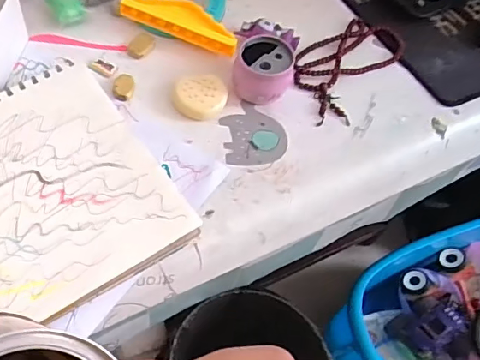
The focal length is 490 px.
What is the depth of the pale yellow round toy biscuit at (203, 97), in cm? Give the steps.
Edge pixels: (171, 97), (228, 97)
True size ~ 5.3 cm
Size in the image = 228 - 171 = 57 px
Distance = focal length * true size / size in the image = 490 * 5.3 / 57 = 45.6 cm
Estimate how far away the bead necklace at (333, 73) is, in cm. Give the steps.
Edge pixels: (299, 89), (394, 33)
True size ~ 11.1 cm
Size in the image = sqrt((394 - 299)**2 + (89 - 33)**2) = 110 px
Distance = focal length * true size / size in the image = 490 * 11.1 / 110 = 49.4 cm
